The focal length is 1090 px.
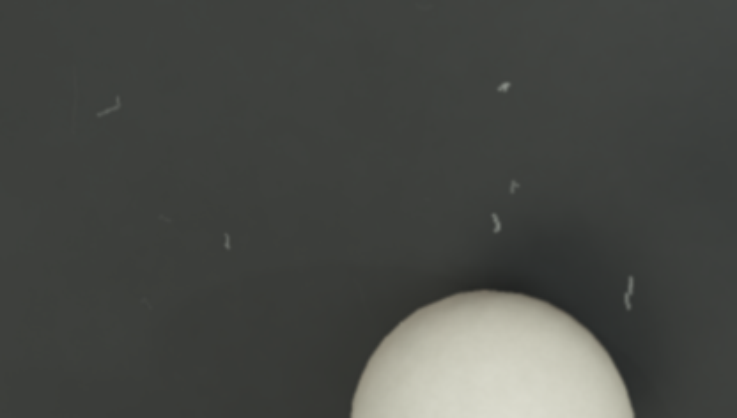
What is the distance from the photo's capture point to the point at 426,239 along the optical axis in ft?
0.615

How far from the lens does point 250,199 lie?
0.203 meters

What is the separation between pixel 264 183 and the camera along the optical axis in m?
0.200

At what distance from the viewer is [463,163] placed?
0.586 feet

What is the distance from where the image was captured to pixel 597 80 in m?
0.162

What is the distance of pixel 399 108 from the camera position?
0.592 ft

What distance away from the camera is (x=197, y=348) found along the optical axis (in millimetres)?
223

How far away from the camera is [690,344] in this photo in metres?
0.171

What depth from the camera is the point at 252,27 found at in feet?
0.620
